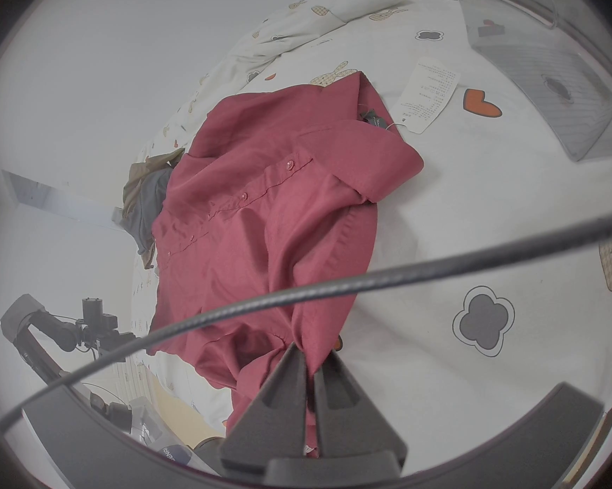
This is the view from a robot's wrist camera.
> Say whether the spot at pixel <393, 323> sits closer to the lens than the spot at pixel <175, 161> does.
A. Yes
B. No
A.
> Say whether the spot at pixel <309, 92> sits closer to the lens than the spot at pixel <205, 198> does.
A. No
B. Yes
B.
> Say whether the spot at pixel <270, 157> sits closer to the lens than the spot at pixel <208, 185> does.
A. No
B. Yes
B.
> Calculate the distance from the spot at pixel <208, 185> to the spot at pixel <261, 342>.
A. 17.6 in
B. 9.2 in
B.
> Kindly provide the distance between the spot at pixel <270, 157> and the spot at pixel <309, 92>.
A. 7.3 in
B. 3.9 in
B.
